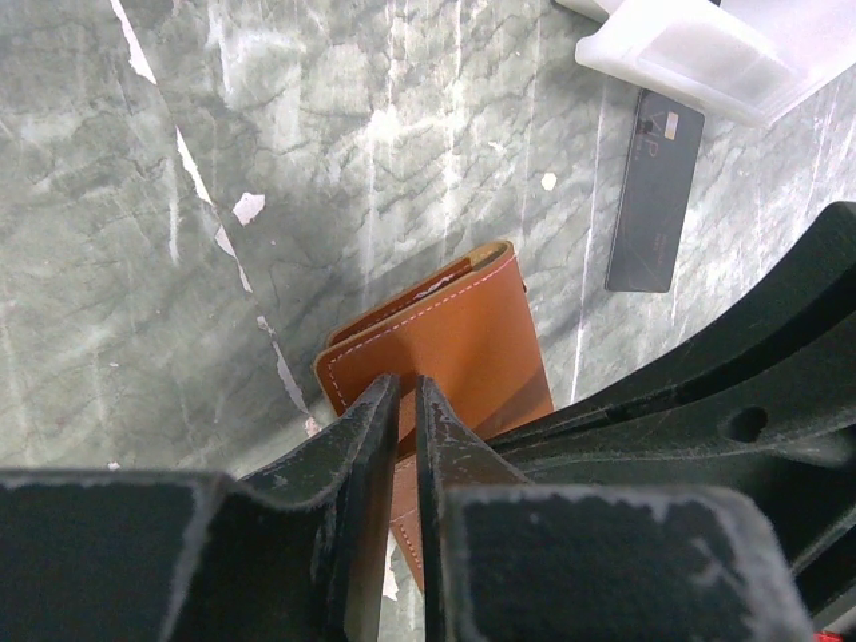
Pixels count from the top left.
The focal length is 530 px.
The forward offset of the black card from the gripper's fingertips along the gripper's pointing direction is 5.2 inches.
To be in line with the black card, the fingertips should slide 4.1 inches right.
